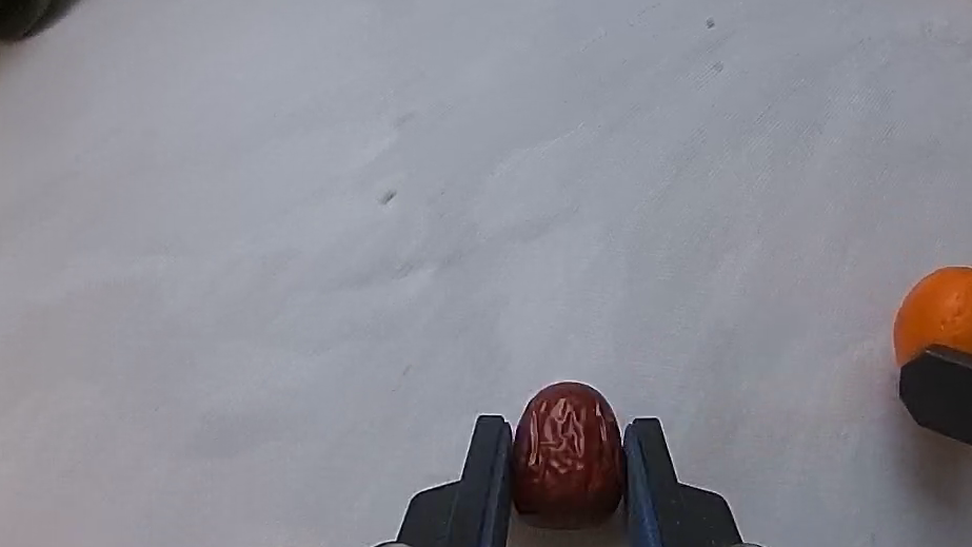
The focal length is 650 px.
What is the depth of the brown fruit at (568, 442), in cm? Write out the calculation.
True size ≈ 2.7 cm
Opposite edges: (568, 383), (568, 528)
Size in the image = 528 - 383 = 145 px
Distance = focal length × true size / size in the image = 650 × 2.7 / 145 = 12.1 cm
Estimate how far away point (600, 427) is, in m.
0.12
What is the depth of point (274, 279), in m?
0.14
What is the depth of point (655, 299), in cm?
14.9
